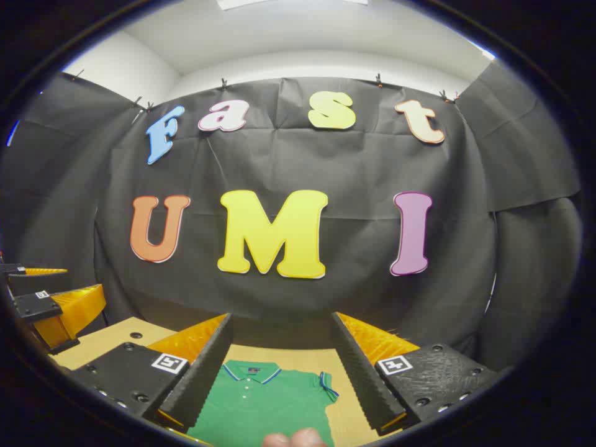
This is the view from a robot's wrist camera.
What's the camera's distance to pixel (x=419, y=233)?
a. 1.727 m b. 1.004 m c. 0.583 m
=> c.
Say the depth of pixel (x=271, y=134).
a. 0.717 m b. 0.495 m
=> a.
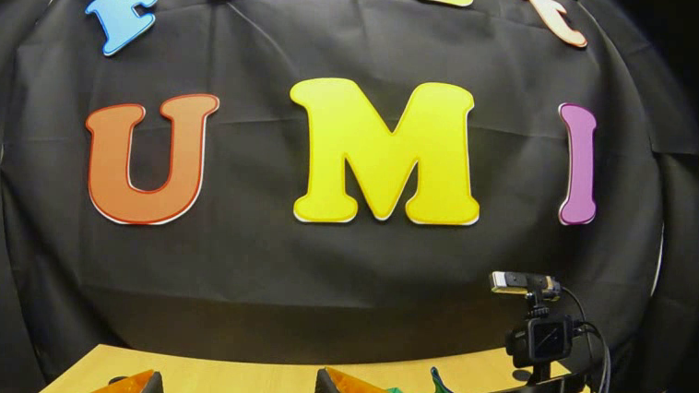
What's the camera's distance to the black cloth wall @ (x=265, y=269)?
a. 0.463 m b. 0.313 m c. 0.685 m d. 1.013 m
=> a.
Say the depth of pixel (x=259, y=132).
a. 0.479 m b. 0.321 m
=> a.
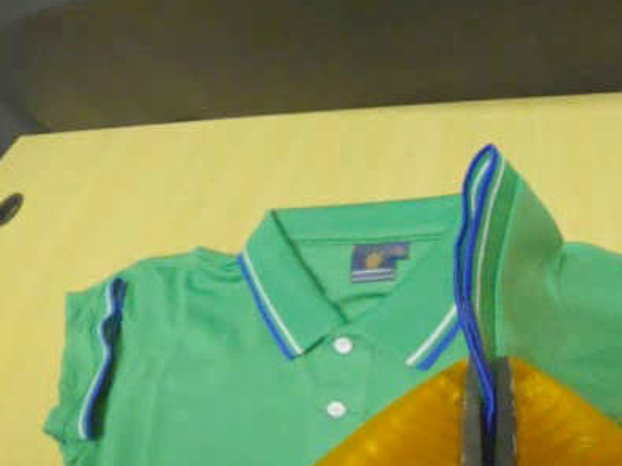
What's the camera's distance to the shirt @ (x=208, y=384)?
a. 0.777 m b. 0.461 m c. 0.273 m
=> c.
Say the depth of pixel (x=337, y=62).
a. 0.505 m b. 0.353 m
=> b.
